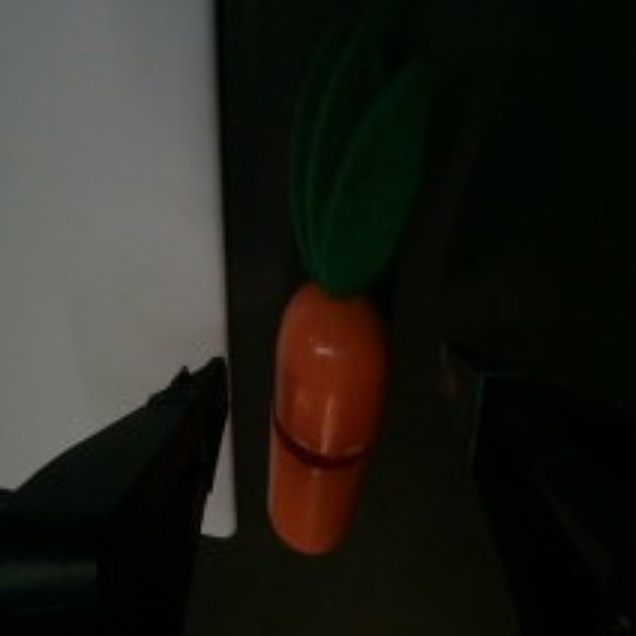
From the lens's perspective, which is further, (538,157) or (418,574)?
(418,574)

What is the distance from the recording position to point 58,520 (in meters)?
0.07

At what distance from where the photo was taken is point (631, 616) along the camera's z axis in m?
0.07

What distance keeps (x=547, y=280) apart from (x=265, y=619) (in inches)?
8.00

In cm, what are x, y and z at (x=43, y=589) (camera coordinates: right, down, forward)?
(-4.1, 3.1, 6.9)

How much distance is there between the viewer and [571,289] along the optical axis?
0.14 meters

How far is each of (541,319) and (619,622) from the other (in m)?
0.09

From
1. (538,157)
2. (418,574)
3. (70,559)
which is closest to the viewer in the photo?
(70,559)

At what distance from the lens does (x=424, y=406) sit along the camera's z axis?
0.18m

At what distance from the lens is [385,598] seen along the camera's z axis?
8.99 inches

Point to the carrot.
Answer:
[325,430]

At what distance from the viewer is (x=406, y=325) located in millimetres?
164

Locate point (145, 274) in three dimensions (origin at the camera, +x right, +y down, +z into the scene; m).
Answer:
(-0.060, -0.011, 0.163)

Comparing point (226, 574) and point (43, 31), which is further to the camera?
point (226, 574)

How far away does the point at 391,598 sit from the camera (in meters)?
0.23

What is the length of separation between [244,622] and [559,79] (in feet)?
0.82

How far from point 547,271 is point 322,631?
0.618 ft

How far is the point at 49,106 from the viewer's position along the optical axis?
0.474ft
